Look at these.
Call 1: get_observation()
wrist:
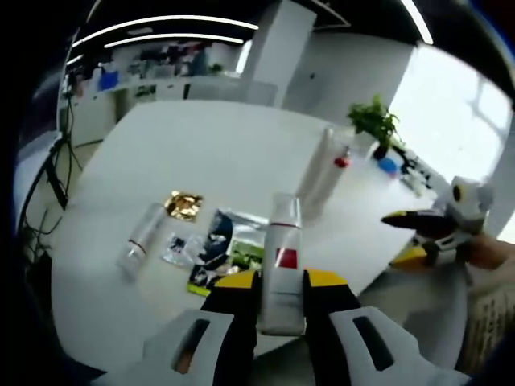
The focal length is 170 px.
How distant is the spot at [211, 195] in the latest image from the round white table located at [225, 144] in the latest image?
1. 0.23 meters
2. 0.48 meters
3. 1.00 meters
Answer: 1. 0.23 meters
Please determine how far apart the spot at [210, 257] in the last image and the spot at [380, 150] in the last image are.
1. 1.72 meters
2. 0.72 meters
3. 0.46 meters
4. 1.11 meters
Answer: 4. 1.11 meters
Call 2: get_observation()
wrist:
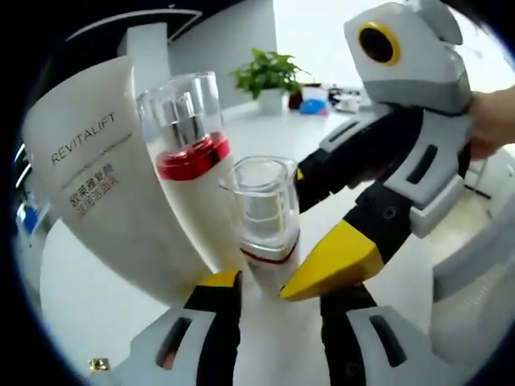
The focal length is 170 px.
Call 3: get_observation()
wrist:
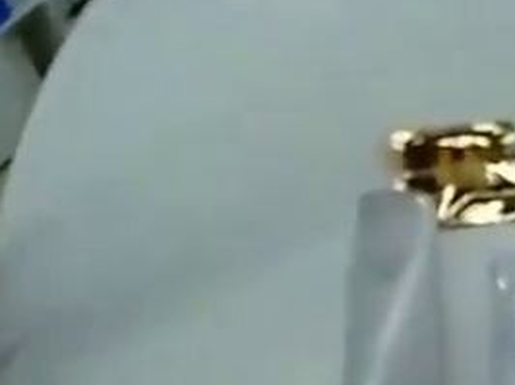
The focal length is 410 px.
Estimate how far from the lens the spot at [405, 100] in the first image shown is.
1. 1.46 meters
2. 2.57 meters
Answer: 1. 1.46 meters
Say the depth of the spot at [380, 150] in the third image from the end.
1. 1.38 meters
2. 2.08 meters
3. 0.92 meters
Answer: 3. 0.92 meters
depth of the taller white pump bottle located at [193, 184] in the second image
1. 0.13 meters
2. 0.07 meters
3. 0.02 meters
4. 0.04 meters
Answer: 2. 0.07 meters
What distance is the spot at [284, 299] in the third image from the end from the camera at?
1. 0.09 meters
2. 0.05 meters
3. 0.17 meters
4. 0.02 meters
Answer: 1. 0.09 meters
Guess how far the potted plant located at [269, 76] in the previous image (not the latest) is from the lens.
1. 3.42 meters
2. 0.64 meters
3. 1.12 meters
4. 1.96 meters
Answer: 2. 0.64 meters
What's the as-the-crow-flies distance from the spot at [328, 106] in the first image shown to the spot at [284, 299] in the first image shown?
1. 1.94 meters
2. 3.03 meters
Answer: 2. 3.03 meters
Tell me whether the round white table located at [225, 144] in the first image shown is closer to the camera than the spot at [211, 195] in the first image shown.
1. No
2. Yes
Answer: 1. No
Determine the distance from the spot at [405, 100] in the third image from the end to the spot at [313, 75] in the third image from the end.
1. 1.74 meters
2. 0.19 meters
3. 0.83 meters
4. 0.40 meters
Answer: 1. 1.74 meters
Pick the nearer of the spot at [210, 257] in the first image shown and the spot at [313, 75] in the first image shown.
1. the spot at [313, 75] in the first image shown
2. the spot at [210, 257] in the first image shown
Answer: 2. the spot at [210, 257] in the first image shown
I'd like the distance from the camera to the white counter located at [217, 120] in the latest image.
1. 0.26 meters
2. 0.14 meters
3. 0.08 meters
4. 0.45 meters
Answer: 1. 0.26 meters
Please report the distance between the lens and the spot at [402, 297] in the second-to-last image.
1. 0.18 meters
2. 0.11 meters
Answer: 2. 0.11 meters
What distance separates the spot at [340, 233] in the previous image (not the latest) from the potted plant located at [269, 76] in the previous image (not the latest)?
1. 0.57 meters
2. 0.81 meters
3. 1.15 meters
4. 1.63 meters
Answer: 2. 0.81 meters
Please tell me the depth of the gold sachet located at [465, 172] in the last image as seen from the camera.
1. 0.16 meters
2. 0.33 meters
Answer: 1. 0.16 meters
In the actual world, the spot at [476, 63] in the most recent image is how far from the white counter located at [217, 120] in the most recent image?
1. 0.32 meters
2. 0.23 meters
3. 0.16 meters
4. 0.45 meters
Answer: 3. 0.16 meters
